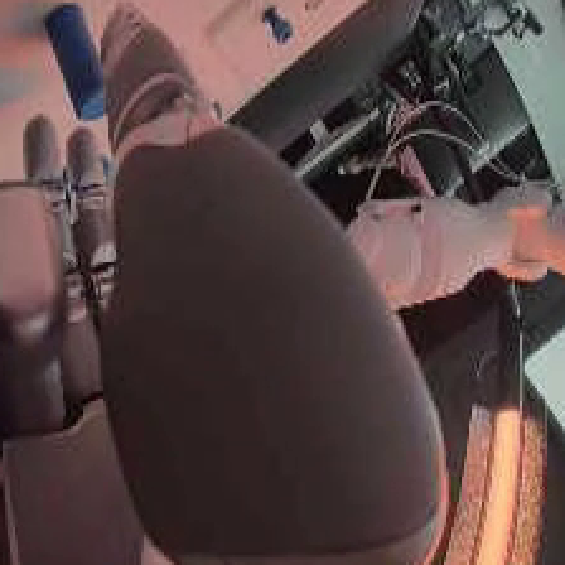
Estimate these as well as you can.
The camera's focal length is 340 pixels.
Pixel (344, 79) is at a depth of 54.1 centimetres.
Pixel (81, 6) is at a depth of 10.4 centimetres.
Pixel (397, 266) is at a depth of 41.6 centimetres.
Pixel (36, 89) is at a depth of 12.3 centimetres.
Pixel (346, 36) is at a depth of 37.0 centimetres.
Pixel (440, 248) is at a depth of 43.3 centimetres.
